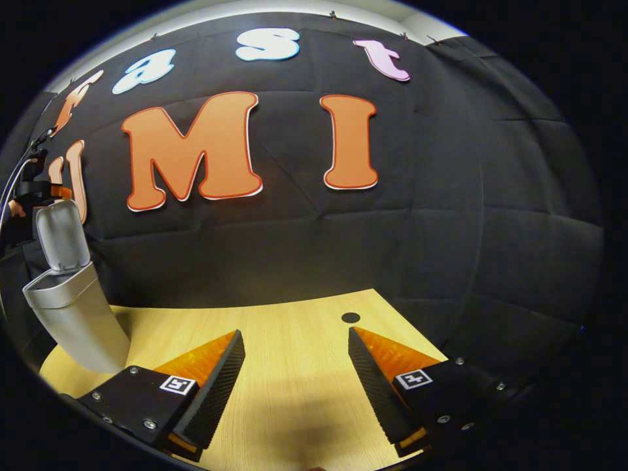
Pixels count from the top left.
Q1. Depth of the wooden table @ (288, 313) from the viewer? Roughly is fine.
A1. 62 cm

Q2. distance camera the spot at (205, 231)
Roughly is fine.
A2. 50 cm

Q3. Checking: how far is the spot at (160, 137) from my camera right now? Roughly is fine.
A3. 37 cm

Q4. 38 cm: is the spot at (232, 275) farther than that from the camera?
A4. yes

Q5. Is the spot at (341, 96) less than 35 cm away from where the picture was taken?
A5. no

